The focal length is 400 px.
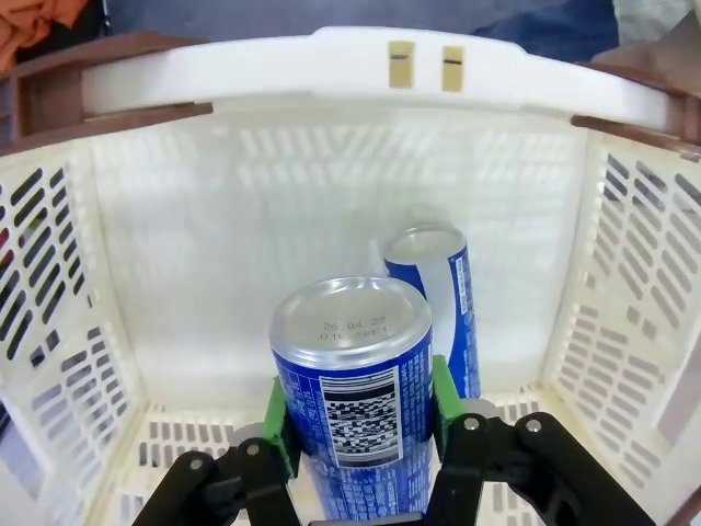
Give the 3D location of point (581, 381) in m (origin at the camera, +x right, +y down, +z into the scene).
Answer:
(0.197, 0.091, 0.280)

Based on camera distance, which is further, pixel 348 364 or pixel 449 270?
pixel 449 270

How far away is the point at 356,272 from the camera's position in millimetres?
269

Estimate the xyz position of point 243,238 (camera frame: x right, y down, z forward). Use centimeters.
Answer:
(-6.4, -2.1, 24.9)

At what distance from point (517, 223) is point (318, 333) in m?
0.211

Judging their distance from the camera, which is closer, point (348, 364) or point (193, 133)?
point (348, 364)

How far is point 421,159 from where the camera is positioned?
0.795 feet

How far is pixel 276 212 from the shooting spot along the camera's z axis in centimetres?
24.6

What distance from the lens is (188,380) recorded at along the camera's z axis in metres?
0.288

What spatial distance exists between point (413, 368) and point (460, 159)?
0.585ft

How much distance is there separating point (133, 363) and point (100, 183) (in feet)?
0.449

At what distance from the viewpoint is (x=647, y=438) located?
0.629 ft

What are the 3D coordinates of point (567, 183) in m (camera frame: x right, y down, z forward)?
(0.166, -0.065, 0.257)

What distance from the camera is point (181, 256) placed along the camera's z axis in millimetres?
249

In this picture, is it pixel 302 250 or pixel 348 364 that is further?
pixel 302 250

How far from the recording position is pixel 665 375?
186 mm

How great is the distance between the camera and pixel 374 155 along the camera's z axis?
0.780 feet

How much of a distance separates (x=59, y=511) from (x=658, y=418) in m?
0.369

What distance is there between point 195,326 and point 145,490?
125 mm

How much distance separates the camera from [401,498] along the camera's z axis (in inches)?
4.79

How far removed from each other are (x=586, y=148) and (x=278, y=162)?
22.1 cm
